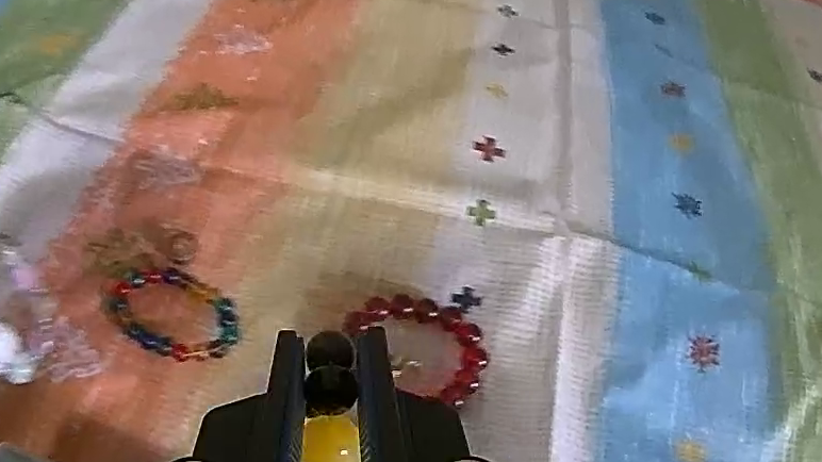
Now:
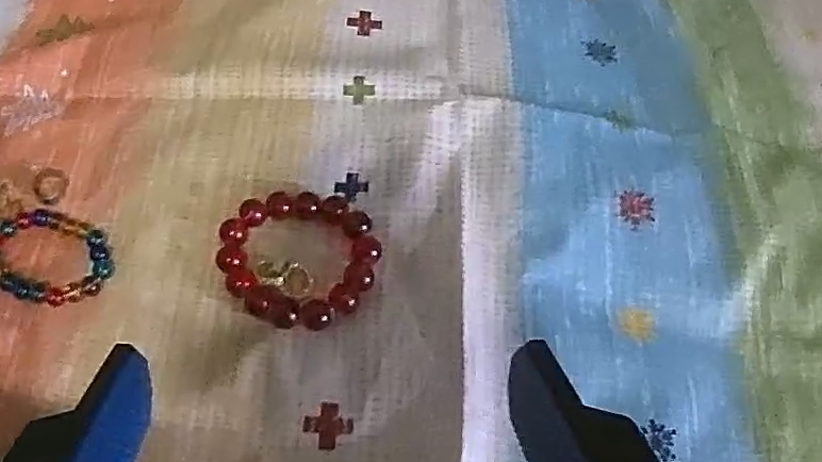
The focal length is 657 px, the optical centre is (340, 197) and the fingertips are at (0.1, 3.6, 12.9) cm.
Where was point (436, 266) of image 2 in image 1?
[532, 382]
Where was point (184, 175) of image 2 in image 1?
[314, 263]
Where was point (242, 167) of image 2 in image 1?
[368, 266]
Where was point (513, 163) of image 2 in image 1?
[607, 300]
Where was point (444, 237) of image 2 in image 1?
[542, 357]
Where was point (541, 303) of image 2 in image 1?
[616, 426]
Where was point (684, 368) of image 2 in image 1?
out of view
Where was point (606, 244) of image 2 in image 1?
[675, 382]
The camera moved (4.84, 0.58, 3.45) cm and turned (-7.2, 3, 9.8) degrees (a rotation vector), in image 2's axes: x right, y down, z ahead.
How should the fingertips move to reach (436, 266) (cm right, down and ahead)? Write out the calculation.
Match in image 1: (532, 382)
Lens distortion: too large to triangulate
Estimated depth ≈ 28.9 cm
Right of the camera = (x - centre x) · depth / focal length = (436 - 340) · 28.9 / 657 = 4.2 cm
Down from the camera = (y - centre y) · depth / focal length = (266 - 197) · 28.9 / 657 = 3.0 cm
From the fingertips = (right, down, depth) - fingertips = (4.2, 3.0, 28.9) - (0.1, 3.6, 12.9) = (4.1, -0.6, 16.0) cm
Would the fingertips close on that exact spot? no
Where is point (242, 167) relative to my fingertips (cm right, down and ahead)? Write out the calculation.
Match in image 1: (368, 266)
Lens distortion: small
Corrected for the turn = (368, 266) rotated by (7.2, -3, -9.8) degrees = (338, 181)
Parallax in x = 338 - 242 = 96 px
Pixels from centre = 338 - 340 = -2 px
Depth = (focal length · move right - pixels from centre · move ahead) / parallax = (657 · 4.84 - (-2) · 3.45) / 96 = (3179.88 - (-6.9)) / 96 = 3186.78 / 96 = 33.2 cm
Right of the camera = (x - centre x) · depth / focal length = (242 - 340) · 33.2 / 657 = -5.0 cm
Down from the camera = (y - centre y) · depth / focal length = (167 - 197) · 33.2 / 657 = -1.5 cm
From the fingertips = (right, down, depth) - fingertips = (-5.0, -1.5, 33.2) - (0.1, 3.6, 12.9) = (-5.1, -5.1, 20.3) cm
Would the fingertips close on that exact spot? no
